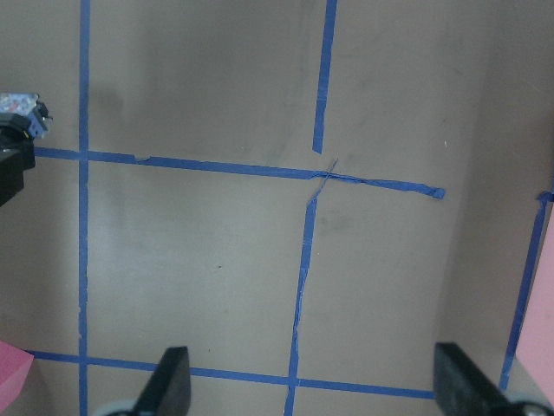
How far does the camera sit from point (162, 87) in inches? Digits only.
16.0

How far away from the viewer does point (9, 133) sit in inches? Digits only.
10.9

What depth does the camera see point (489, 150) at in inches? Digits only.
15.9

What is the depth value of point (508, 201) in inches? Digits only.
16.2

Estimate the distance from the camera to point (430, 393). In inches, please. Digits only.
17.8

